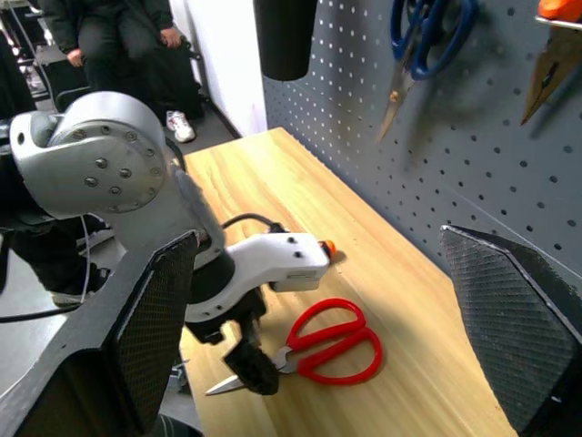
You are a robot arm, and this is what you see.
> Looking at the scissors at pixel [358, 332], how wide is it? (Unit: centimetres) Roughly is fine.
9cm
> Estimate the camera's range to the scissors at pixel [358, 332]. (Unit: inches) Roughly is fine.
14in
